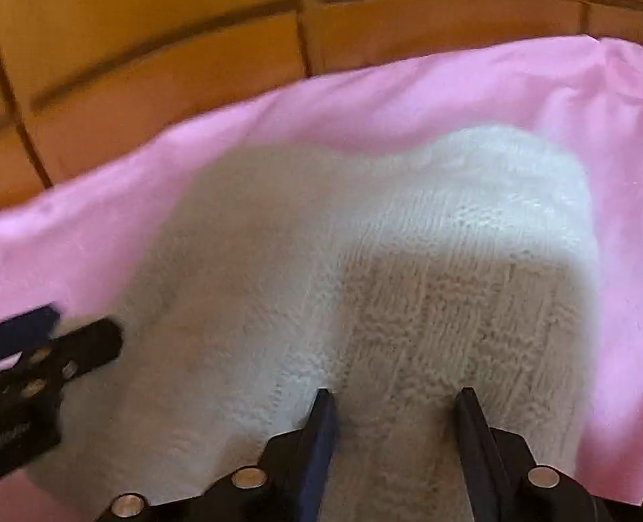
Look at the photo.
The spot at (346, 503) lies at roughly 10.3 cm from the camera.
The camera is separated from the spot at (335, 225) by 16.6 cm.
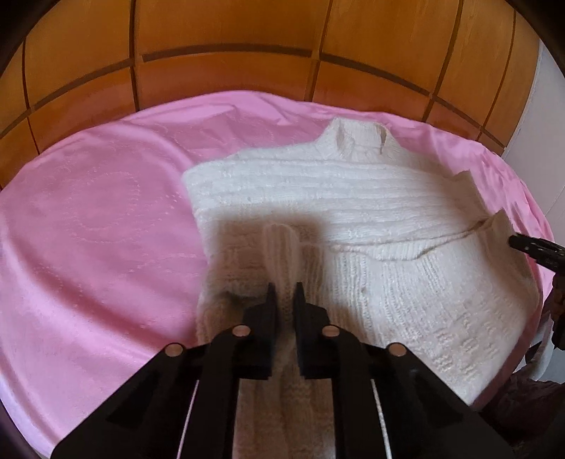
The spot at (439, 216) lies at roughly 17.3 cm from the camera.
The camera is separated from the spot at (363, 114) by 42.7 cm.
